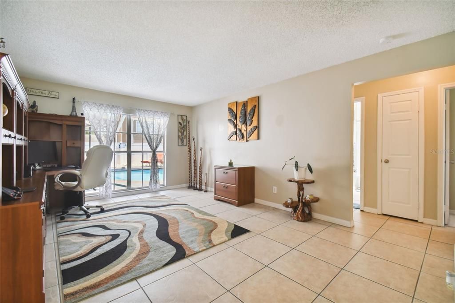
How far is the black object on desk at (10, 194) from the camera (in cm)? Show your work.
Edges: (1, 193), (22, 193)
True span: about 15.5 cm
Span in pixels = 22 - 1 = 21 px
Focal length: about 200 px
Depth = focal length * true span / span in pixels = 200 * 15.5 / 21 = 147.6 cm
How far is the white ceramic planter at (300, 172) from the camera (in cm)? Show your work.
Edges: (293, 173), (306, 173)
True span: about 20.0 cm
Span in pixels = 306 - 293 = 13 px
Depth = focal length * true span / span in pixels = 200 * 20.0 / 13 = 307.7 cm
